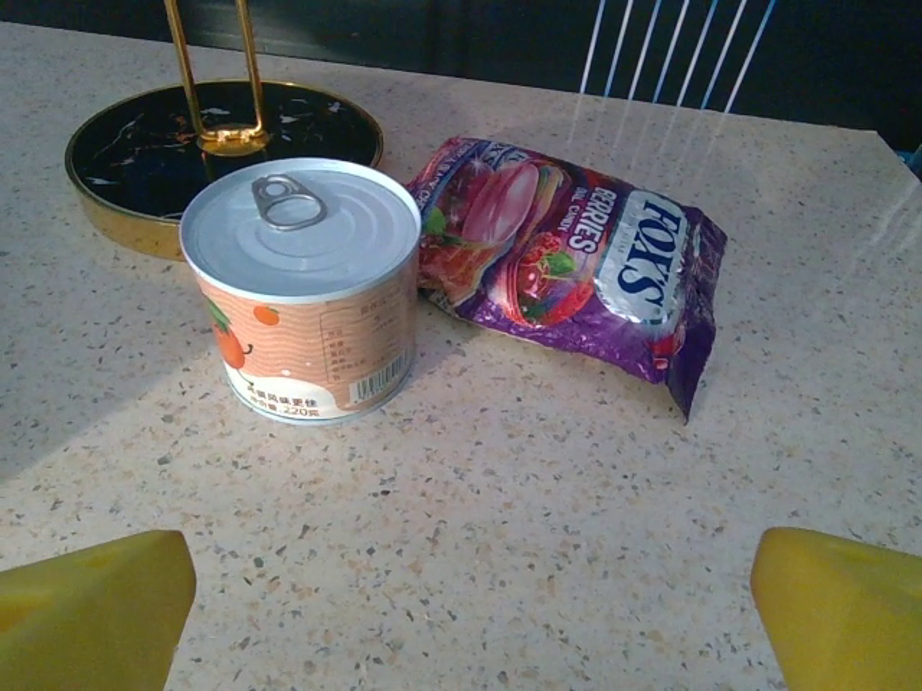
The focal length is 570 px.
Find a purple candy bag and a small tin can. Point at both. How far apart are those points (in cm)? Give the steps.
Purple candy bag: at (576, 259), depth ≈ 22.7 cm
Small tin can: at (306, 288), depth ≈ 16.3 cm
Gap in the image plane ≈ 9.3 cm
Depth gap = 22.7 - 16.3 = 6.4 cm
Straight-line distance = √(gap in the image plane² + depth gap²) = √(9.3² + 6.4²) = 11.3 cm
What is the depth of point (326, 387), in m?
0.188
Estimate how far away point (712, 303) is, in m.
0.262
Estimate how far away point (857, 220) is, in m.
0.332
